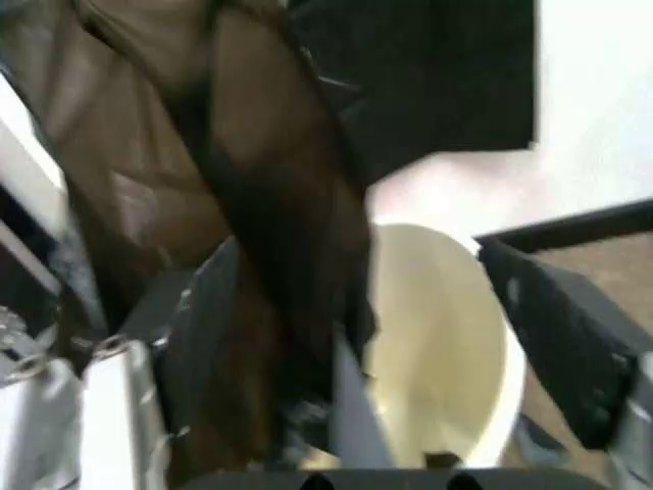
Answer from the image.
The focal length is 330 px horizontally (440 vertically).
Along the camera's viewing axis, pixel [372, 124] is 49.5 cm out.
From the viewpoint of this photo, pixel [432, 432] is 45.7 cm away.
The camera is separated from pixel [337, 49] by 44.6 cm.
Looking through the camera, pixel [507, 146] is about 47.5 cm away.
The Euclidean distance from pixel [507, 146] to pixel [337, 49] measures 26.5 cm.
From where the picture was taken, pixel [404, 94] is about 46.4 cm away.
